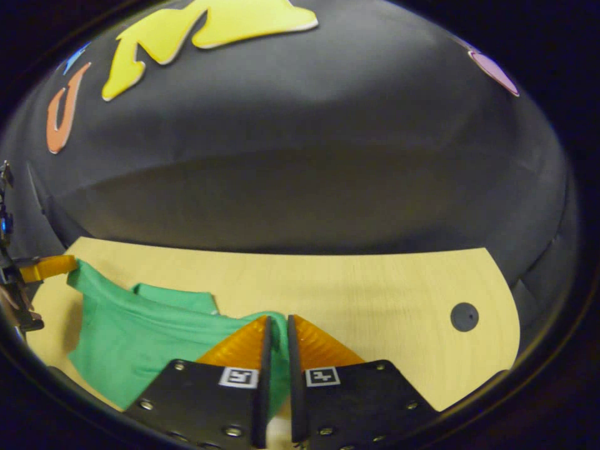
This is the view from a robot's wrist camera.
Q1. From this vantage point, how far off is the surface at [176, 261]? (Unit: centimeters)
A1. About 27.5 cm

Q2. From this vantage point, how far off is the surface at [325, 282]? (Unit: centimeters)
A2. About 23.7 cm

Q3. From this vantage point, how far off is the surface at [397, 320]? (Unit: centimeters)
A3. About 17.9 cm

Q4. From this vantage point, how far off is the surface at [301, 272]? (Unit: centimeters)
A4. About 25.4 cm

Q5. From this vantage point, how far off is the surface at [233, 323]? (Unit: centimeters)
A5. About 17.4 cm

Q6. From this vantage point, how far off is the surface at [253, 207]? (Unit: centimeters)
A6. About 24.4 cm

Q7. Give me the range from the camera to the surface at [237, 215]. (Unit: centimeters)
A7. About 25.4 cm

